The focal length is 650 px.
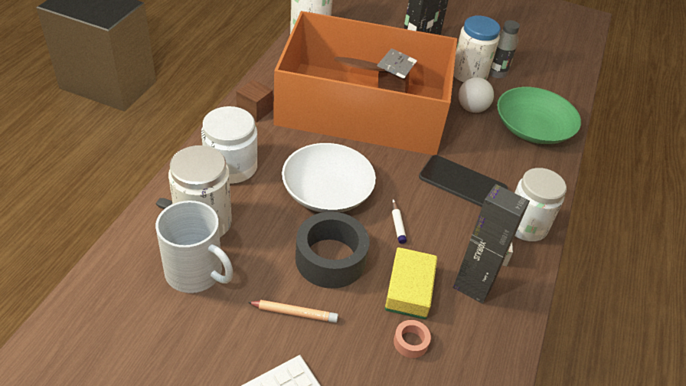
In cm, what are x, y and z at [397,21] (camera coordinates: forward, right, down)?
(146.1, 12.4, -38.8)

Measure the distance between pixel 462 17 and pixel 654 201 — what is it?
1.422 meters

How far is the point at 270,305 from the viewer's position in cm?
89.9

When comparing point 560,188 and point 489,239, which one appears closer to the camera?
point 489,239

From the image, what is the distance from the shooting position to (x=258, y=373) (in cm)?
84.1

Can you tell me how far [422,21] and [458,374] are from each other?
74.8 centimetres

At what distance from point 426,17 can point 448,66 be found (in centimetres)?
14.5

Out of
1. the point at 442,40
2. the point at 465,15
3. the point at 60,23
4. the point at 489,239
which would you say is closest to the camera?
the point at 489,239

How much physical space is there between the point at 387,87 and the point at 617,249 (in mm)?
1472

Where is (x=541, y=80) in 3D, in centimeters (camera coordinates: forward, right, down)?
(135.0, 41.4, -23.4)

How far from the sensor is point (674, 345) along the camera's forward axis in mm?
2042

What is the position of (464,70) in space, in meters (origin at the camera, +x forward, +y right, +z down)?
(1.294, 0.243, -0.244)

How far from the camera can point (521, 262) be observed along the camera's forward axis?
1.008 meters

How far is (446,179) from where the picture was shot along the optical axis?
1.109 meters

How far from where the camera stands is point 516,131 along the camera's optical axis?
1.174m

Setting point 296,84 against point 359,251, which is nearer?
point 359,251

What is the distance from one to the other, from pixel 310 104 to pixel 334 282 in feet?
1.143

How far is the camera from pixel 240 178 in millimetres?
1058

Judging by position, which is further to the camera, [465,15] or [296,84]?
[465,15]

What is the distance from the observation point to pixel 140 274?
0.930 meters

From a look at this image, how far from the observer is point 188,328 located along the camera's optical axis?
0.877m

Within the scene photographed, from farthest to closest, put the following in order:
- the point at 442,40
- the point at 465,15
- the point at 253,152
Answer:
the point at 465,15 > the point at 442,40 > the point at 253,152

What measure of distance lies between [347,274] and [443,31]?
73.9 cm
